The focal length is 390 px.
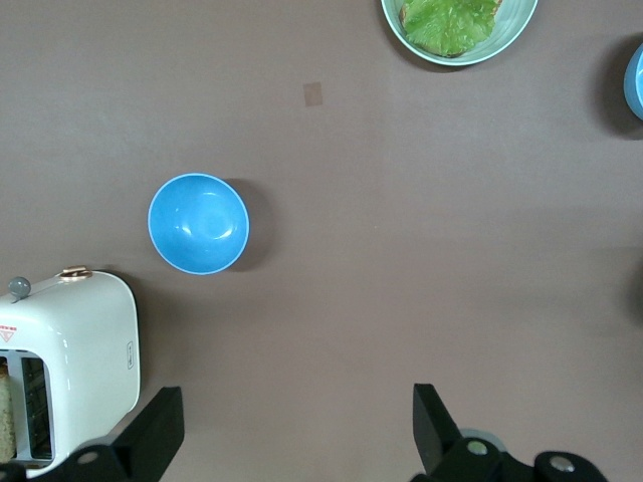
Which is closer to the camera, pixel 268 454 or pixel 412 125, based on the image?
pixel 412 125

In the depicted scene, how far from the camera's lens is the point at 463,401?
599 millimetres

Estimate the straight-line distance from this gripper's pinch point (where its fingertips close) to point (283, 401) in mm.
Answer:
485

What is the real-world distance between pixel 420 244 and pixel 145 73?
0.450 metres

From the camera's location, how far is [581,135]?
52.3cm

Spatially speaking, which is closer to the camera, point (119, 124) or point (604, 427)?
point (119, 124)

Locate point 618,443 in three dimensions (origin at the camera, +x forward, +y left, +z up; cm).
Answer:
(60.1, -45.6, -30.8)

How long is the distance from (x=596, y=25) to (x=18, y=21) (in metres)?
0.763

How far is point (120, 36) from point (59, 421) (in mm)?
492

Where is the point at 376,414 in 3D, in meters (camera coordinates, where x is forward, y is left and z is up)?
(0.608, -0.081, -0.265)

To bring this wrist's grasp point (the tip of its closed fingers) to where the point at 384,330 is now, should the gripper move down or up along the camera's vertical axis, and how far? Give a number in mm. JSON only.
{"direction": "down", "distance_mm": 66}

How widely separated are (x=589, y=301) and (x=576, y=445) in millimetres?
235

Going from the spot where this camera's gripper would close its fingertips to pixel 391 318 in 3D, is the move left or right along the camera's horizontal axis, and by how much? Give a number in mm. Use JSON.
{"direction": "right", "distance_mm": 109}

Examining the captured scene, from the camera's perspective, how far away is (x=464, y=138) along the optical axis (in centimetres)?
53.0

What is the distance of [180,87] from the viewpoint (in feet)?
1.744

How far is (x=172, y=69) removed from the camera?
1.730 feet

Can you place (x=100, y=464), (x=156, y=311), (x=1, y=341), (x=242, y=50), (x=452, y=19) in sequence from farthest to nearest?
(x=156, y=311) > (x=242, y=50) > (x=452, y=19) > (x=1, y=341) > (x=100, y=464)

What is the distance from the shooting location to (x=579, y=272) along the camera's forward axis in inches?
21.90

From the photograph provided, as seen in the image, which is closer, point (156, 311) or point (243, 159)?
point (243, 159)

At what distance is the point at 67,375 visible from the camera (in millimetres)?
438

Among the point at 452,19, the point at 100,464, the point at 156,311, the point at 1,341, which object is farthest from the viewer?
the point at 156,311

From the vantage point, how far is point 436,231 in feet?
1.817

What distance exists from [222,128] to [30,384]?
39.6cm

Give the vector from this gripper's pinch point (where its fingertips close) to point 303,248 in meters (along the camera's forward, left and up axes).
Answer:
(0.401, 0.020, 0.057)

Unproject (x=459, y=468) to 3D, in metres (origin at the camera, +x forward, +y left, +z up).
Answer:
(0.096, -0.033, -0.055)

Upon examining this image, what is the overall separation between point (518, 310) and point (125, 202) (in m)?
0.598

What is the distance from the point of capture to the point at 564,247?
1.806ft
